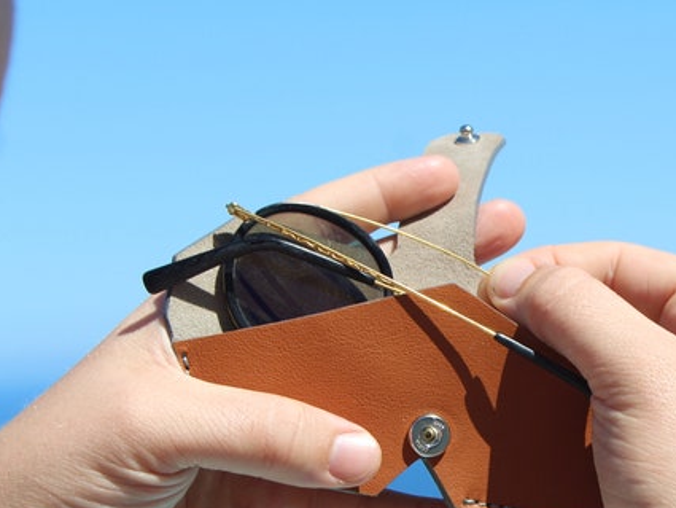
viewer distance to the surface at [318, 454] - 0.585 m
true distance the sunglasses @ [314, 271] to the dark sunglass lens @ [283, 287] - 0.011 m
the sunglasses @ [314, 271] camera depth - 0.619 m
distance camera to the gold sunglasses temple arm @ [412, 293] - 0.607 m
the dark sunglass lens depth from viewpoint - 0.619 m
range the surface at [322, 207] to the gold sunglasses temple arm @ [412, 293] - 0.050 m
